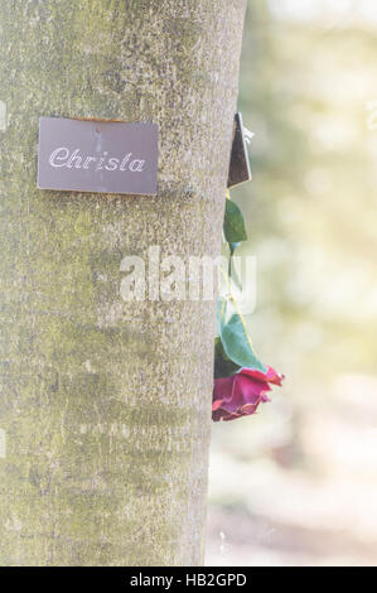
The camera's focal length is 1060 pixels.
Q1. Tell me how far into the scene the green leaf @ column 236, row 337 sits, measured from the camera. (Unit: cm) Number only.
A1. 87.5

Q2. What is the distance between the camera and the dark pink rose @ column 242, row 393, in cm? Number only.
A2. 86.8

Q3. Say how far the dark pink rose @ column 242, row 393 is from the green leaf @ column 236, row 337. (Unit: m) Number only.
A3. 0.046

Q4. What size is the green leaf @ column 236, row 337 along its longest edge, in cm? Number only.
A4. 6.2

